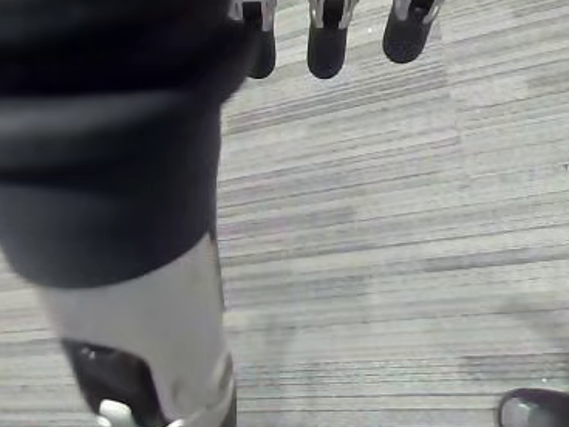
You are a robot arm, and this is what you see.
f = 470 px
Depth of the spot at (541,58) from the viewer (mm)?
about 640 millimetres

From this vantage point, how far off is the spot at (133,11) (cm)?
about 4.7 centimetres

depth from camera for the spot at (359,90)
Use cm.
about 72.2 centimetres

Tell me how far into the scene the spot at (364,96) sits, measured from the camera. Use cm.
about 71.5 centimetres

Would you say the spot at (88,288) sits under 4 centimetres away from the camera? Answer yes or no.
no

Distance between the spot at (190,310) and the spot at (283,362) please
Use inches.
about 23.6 inches

